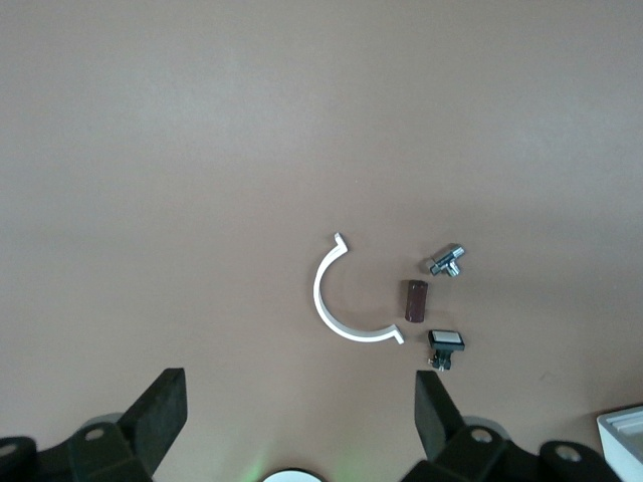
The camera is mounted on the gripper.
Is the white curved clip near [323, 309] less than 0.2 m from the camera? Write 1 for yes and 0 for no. 0
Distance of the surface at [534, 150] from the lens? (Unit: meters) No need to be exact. 0.55 m or so.
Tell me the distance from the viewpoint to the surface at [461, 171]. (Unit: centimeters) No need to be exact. Approximately 57 cm.
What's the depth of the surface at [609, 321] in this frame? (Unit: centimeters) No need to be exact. Around 60 cm.
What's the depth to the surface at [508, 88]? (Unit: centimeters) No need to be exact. Somewhere near 54 cm.
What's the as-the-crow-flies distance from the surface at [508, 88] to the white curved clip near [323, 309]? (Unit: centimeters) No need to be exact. That's roughly 42 cm.
